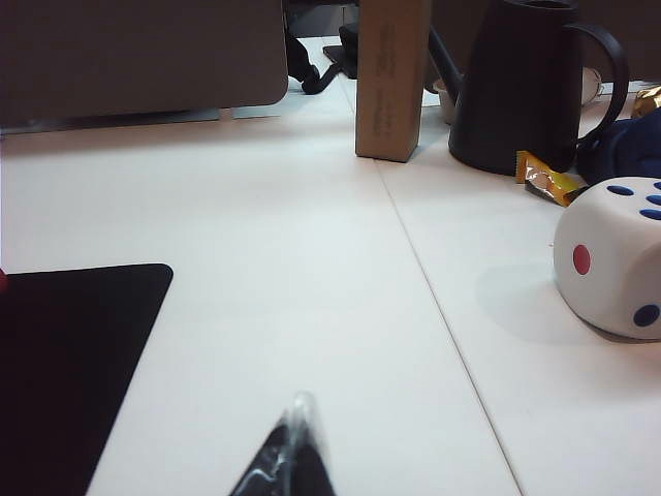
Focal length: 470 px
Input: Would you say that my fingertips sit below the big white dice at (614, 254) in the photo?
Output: yes
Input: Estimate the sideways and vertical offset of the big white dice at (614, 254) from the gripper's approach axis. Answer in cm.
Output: 17.0 centimeters right / 6.9 centimeters down
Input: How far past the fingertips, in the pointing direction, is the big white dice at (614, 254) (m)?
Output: 0.178 meters
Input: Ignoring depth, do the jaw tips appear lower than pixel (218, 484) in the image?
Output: no
